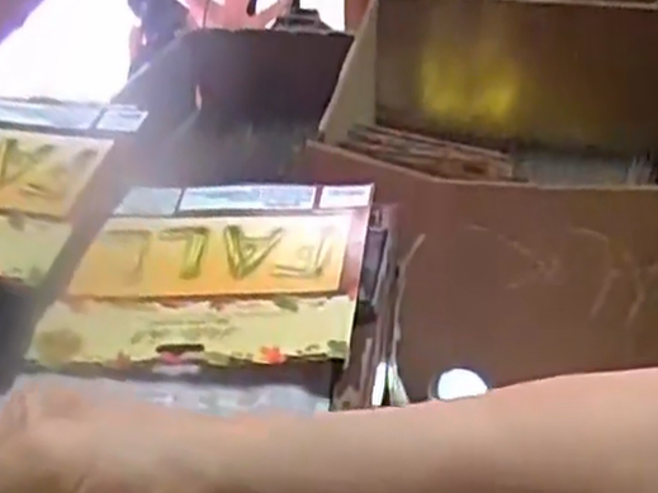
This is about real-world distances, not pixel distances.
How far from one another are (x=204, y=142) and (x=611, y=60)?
67.0cm

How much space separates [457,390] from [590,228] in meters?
0.217

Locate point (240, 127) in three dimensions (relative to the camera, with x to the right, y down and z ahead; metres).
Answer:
(-0.149, -0.200, 1.526)

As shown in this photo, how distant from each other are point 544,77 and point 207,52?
548mm

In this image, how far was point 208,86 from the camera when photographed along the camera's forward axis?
1508 mm

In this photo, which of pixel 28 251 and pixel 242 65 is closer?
pixel 28 251

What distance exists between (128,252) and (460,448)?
297mm

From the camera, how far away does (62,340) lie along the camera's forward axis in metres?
0.527

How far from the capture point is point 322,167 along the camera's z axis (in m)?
0.985

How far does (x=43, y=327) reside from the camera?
531 mm

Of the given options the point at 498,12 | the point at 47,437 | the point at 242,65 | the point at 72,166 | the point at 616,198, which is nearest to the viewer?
the point at 47,437

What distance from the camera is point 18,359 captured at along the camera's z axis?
0.521 metres

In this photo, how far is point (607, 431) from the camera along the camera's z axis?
36.9cm

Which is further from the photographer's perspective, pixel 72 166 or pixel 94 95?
pixel 94 95

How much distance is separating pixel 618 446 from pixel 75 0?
1.446 meters

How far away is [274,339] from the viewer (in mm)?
505

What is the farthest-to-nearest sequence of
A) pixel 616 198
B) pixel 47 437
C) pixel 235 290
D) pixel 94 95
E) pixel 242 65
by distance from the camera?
pixel 94 95 → pixel 242 65 → pixel 616 198 → pixel 235 290 → pixel 47 437

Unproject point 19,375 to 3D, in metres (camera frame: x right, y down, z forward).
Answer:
(-0.175, 0.073, 0.518)

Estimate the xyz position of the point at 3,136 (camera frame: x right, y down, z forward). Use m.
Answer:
(-0.224, -0.076, 0.625)

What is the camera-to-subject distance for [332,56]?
4.947 ft

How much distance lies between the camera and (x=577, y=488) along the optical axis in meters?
0.363

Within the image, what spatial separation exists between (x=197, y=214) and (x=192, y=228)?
0.013 meters

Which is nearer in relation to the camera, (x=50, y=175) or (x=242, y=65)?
(x=50, y=175)
